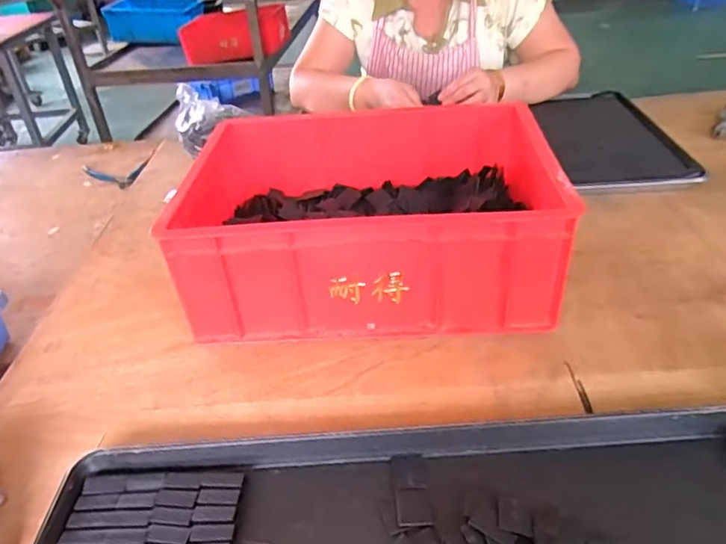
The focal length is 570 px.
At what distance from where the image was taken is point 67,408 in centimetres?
55.5

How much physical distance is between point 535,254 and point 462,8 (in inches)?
28.75

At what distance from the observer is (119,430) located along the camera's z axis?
20.81 inches

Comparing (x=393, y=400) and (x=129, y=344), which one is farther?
(x=129, y=344)

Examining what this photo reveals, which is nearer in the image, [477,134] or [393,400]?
[393,400]

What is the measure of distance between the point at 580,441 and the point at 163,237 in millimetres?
411

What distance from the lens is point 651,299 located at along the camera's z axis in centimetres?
62.7

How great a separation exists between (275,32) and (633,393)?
199.6cm

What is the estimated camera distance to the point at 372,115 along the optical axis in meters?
0.753

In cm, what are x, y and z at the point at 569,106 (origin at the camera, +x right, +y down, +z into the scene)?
(39.6, -31.7, 109.3)

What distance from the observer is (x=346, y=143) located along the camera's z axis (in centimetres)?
76.9

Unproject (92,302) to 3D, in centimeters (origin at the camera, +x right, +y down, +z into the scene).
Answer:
(-33.3, 3.7, 70.2)

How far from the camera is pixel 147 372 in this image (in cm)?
59.4

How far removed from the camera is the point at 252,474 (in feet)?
1.534

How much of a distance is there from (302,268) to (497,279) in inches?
7.49

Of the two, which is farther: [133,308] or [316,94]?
[316,94]

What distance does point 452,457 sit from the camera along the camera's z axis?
481mm

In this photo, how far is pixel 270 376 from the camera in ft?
1.889

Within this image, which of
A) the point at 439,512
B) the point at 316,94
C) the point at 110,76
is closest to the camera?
the point at 439,512

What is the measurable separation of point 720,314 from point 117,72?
252.9 cm

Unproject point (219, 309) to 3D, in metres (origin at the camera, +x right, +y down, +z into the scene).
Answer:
(-0.148, 0.039, 0.589)

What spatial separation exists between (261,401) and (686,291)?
0.474 meters

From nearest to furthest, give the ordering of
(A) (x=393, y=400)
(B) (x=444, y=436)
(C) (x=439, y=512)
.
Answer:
(C) (x=439, y=512) → (B) (x=444, y=436) → (A) (x=393, y=400)
